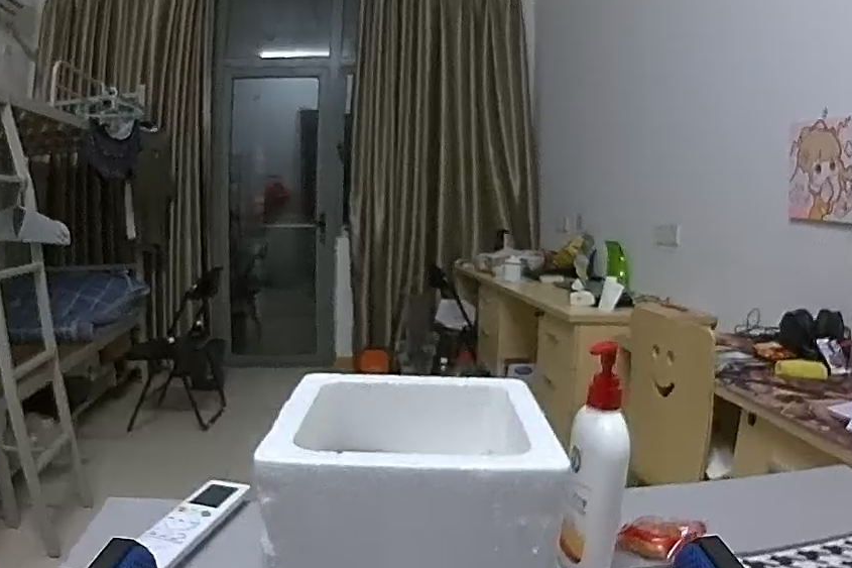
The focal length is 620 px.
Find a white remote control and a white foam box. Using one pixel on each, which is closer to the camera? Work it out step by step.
White remote control: at (209, 506), depth ≈ 56.0 cm
White foam box: at (405, 497), depth ≈ 32.7 cm
Compare the depths: 32.7 < 56.0
Closer: white foam box
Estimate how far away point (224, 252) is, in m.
3.875
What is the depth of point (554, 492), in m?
0.326
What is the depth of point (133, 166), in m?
2.795
